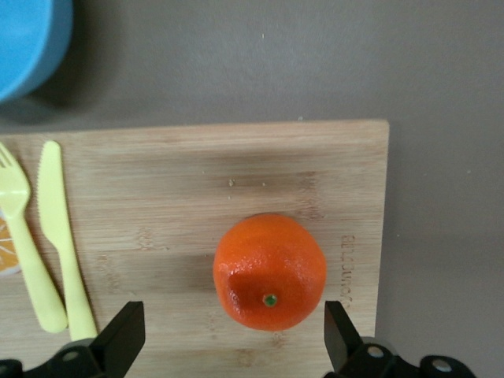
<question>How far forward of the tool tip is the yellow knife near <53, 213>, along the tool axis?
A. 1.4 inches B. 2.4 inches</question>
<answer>B</answer>
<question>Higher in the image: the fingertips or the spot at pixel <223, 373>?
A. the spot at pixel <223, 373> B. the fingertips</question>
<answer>B</answer>
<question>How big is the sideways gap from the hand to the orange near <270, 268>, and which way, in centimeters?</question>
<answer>2.0 centimeters to the right</answer>
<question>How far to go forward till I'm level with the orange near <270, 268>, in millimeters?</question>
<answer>13 millimeters</answer>
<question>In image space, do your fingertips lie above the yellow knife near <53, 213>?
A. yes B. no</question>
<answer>B</answer>
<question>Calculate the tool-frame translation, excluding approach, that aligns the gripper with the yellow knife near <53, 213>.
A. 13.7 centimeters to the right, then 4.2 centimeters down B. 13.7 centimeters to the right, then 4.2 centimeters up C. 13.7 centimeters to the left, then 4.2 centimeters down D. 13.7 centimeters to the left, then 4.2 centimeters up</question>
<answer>D</answer>
